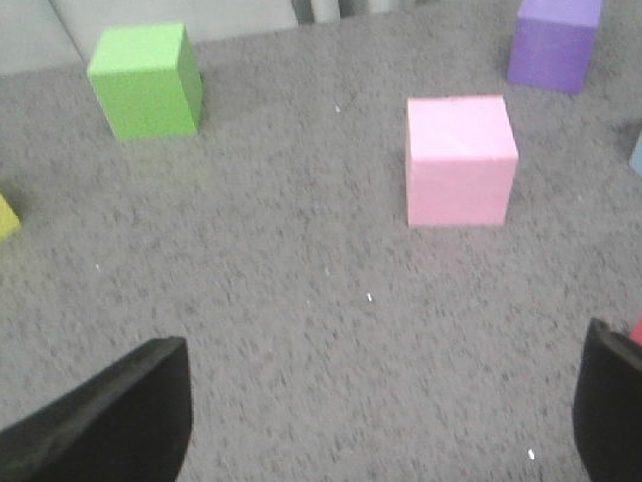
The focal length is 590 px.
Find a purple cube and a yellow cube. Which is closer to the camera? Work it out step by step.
Purple cube: pixel (559, 16), depth ≈ 44.2 cm
Yellow cube: pixel (8, 223), depth ≈ 38.2 cm
Compare the depths: 38.2 < 44.2
Closer to the camera: yellow cube
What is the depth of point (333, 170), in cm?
42.0
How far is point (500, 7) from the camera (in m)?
0.570
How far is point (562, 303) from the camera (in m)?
0.340
